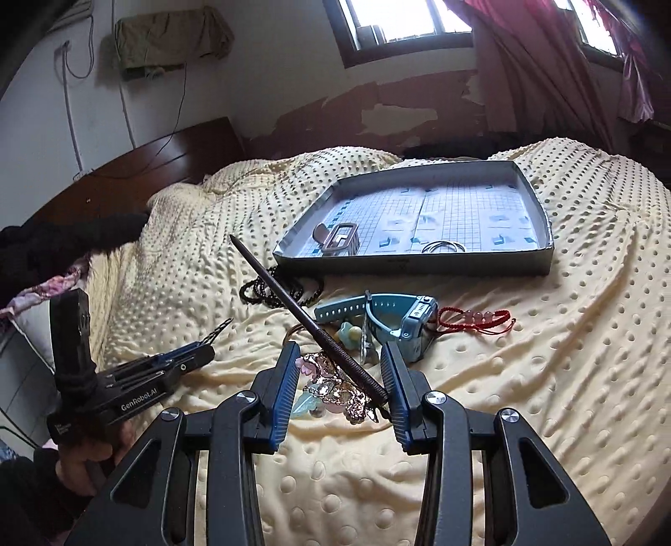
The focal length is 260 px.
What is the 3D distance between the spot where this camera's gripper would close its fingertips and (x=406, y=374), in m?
0.047

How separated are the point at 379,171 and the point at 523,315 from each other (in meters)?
0.375

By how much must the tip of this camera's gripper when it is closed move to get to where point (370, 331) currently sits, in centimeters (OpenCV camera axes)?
(2.6, 0.3, 8.1)

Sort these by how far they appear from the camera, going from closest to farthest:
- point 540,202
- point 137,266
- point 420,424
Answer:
point 420,424
point 540,202
point 137,266

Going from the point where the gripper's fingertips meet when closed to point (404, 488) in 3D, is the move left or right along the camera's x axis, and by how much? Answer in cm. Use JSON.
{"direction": "right", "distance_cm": 3.5}

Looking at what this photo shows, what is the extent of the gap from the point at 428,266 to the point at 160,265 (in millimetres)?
459

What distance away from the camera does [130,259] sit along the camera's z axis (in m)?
0.589

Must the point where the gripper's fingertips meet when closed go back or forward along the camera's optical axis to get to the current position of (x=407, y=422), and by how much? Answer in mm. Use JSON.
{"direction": "back", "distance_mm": 60}

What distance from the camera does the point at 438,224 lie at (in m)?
0.319

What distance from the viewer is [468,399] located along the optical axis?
0.134 meters

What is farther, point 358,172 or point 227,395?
point 358,172

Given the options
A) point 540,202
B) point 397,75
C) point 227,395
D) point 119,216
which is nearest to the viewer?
point 227,395

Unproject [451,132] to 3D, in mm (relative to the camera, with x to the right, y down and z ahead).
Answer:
(524, -692, 957)

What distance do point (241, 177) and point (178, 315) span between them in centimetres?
67.9

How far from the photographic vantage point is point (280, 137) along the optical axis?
1376mm

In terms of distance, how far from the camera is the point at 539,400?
113 millimetres

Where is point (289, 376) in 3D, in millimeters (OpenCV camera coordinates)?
(-19, 37, 96)

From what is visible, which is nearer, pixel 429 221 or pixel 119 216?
pixel 429 221

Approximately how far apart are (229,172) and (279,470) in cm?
109.3

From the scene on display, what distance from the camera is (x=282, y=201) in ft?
1.673

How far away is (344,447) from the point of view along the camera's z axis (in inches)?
5.30

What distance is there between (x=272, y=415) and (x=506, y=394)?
5.49 inches

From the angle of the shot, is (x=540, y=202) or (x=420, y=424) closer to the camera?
(x=420, y=424)

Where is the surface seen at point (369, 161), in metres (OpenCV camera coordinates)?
(0.084, -0.320, 0.619)

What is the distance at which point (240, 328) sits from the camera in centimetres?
26.2

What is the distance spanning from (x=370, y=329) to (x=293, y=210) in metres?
0.354

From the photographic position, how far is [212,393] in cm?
19.4
